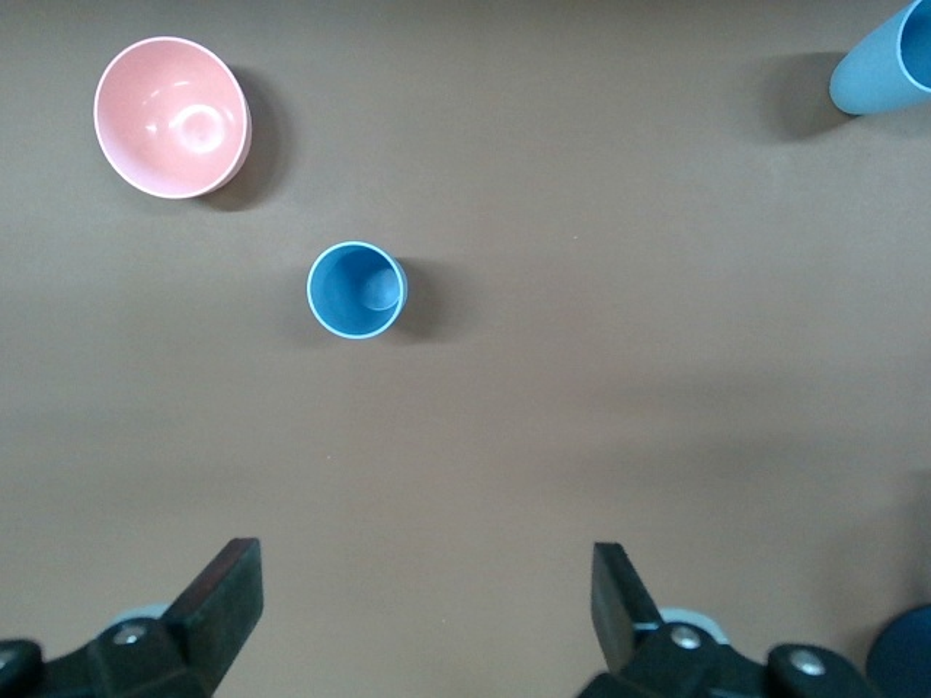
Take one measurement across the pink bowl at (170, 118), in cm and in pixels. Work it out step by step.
True size ≈ 13.2 cm
Opposite edges: (104, 152), (238, 85)
Apparent size = √((238 - 104)² + (152 - 85)²) = 150 px
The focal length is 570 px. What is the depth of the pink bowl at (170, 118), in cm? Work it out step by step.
Distance from the camera = focal length × true size / apparent size = 570 × 13.2 / 150 = 50.2 cm
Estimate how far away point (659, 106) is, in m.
0.531
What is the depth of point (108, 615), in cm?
62.3
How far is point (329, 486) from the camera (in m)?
0.594
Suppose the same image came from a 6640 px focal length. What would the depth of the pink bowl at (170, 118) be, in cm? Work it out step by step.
Distance from the camera = focal length × true size / apparent size = 6640 × 13.2 / 150 = 584.3 cm
